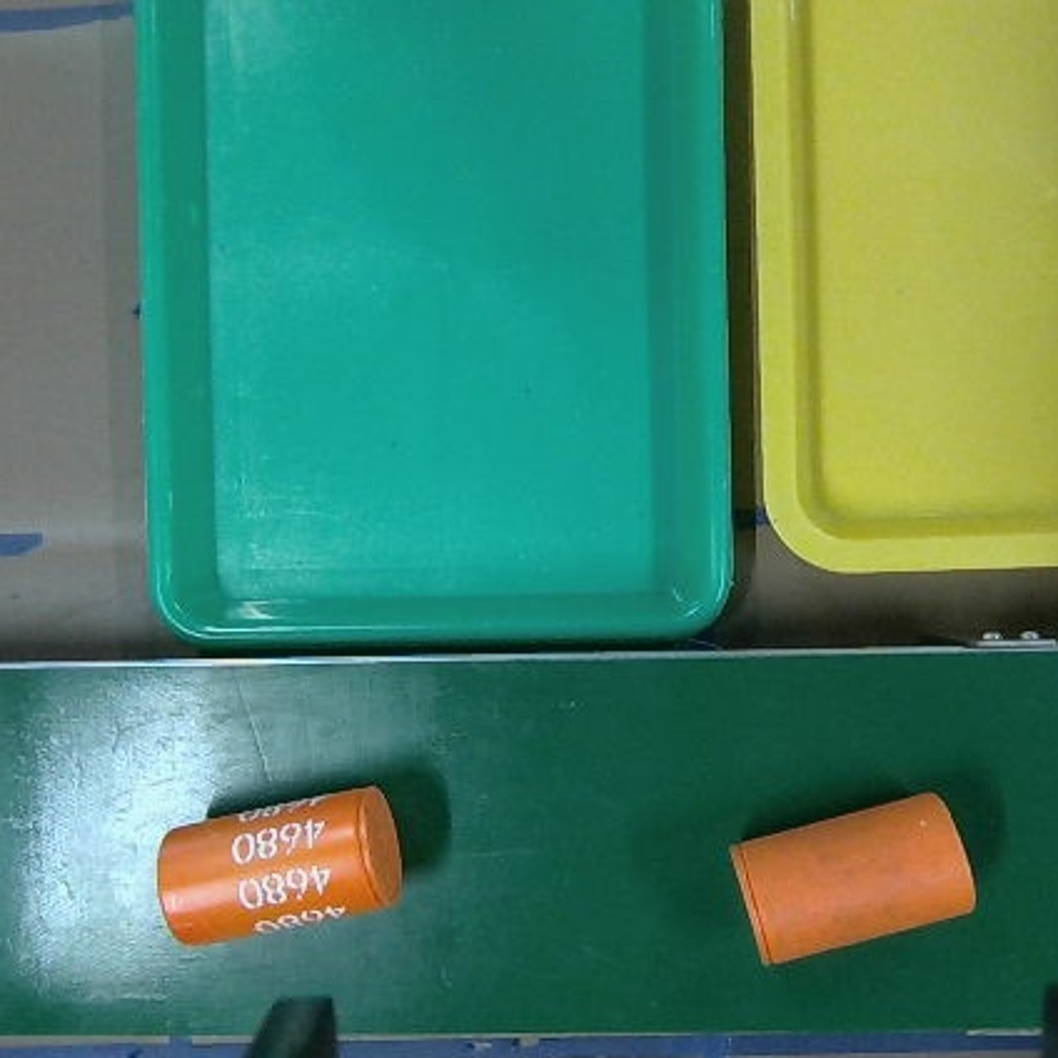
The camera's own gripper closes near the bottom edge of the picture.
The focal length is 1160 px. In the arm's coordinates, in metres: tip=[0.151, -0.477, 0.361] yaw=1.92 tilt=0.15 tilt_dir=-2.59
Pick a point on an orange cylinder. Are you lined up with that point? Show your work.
Orange cylinder: pixel (300, 862)
Where the gripper would land: (654, 771)
Gap right in the image: about -0.134 m
Gap up in the image: about -0.029 m
Image right, in the arm's axes = (cos(yaw), sin(yaw)) = (cos(1.92), sin(1.92)) = (-0.342, 0.940)
Image up, in the arm's axes = (-sin(yaw), cos(yaw)) = (-0.940, -0.342)
Move = gap right * image right + gap up * image up = -0.134 * (-0.342, 0.940) + (-0.029) * (-0.940, -0.342) = (0.073, -0.116) m
New position = tip + move = (0.151, -0.477) + (0.073, -0.116) = (0.224, -0.593) m
Distance to move = sqrt(0.073^2 + (-0.116)^2) = 0.137 m
Lined up (within 0.02 m)? 0.137 >= 0.02, so no
